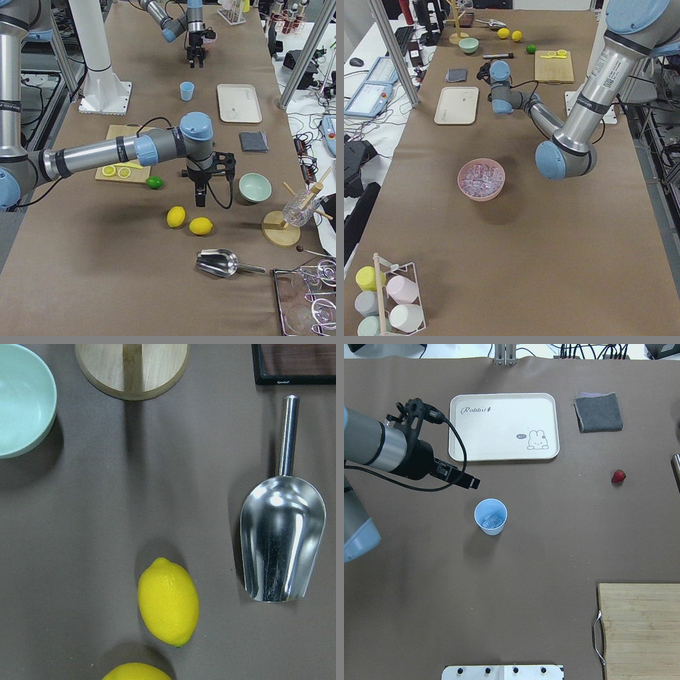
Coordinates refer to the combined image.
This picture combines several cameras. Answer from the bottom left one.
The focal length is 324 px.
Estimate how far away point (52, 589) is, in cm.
37.7
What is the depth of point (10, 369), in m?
0.386
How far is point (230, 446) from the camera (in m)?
0.415
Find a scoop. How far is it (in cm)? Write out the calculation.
Pixel: (282, 533)
Edges: (251, 491), (325, 511)
Span in the image = sqrt((325 - 251)^2 + (511 - 491)^2) = 77 px
Actual span ≈ 8.8 cm
Distance = focal length * actual span / span in the image = 324 * 8.8 / 77 = 37.0 cm
